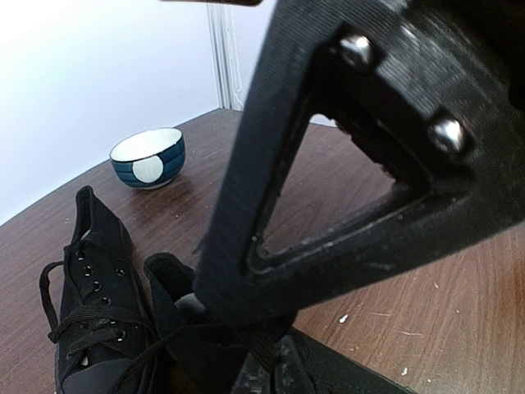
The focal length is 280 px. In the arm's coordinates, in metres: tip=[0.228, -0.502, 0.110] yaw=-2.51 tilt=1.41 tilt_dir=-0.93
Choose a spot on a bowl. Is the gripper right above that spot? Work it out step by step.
Bowl: at (146, 160)
Going straight down, the gripper lands at: (272, 347)
Offset right in the picture ≈ -0.163 m
Offset up in the picture ≈ 0.250 m
Picture right, in the arm's axes = (cos(yaw), sin(yaw)) = (cos(-2.51), sin(-2.51)) = (-0.807, -0.590)
Picture up, in the arm's axes = (-sin(yaw), cos(yaw)) = (0.590, -0.807)
Move = offset right × picture right + offset up × picture up = -0.163 × (-0.807, -0.590) + 0.250 × (0.590, -0.807) = (0.279, -0.106) m
Target = tip + move = (0.228, -0.502) + (0.279, -0.106) = (0.507, -0.608) m
Distance to move = √(0.279² + (-0.106)²) = 0.298 m
Lined up (within 0.02 m)? 0.298 ≥ 0.02, so no
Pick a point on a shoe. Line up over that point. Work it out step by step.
Shoe: at (104, 328)
Going straight down, the gripper lands at: (272, 347)
Offset right in the picture ≈ -0.113 m
Offset up in the picture ≈ 0.027 m
Picture right, in the arm's axes = (cos(yaw), sin(yaw)) = (cos(-2.51), sin(-2.51)) = (-0.807, -0.590)
Picture up, in the arm's axes = (-sin(yaw), cos(yaw)) = (0.590, -0.807)
Move = offset right × picture right + offset up × picture up = -0.113 × (-0.807, -0.590) + 0.027 × (0.590, -0.807) = (0.107, 0.045) m
Target = tip + move = (0.228, -0.502) + (0.107, 0.045) = (0.335, -0.457) m
Distance to move = √(0.107² + 0.045²) = 0.116 m
Already lined up (within 0.02 m)? 0.116 ≥ 0.02, so no
